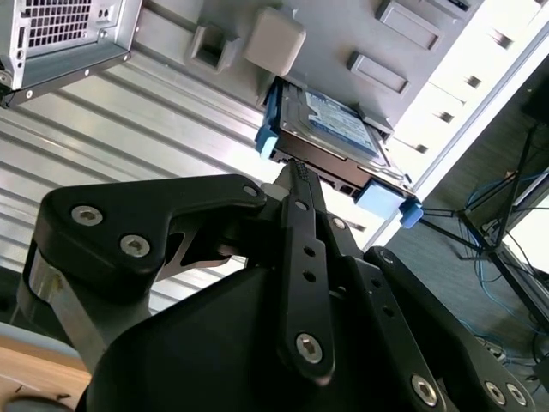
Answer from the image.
the spot at pixel (x=102, y=209) depth from viewpoint (centimeters)	7.8
the spot at pixel (x=205, y=62) z distance from camera (centimeters)	28.9
nearest pick (the spot at pixel (x=332, y=350), the spot at pixel (x=415, y=72))	spot at pixel (x=332, y=350)
depth to the spot at pixel (x=21, y=99) (centimeters)	19.3
the spot at pixel (x=236, y=306) depth (centimeters)	7.4
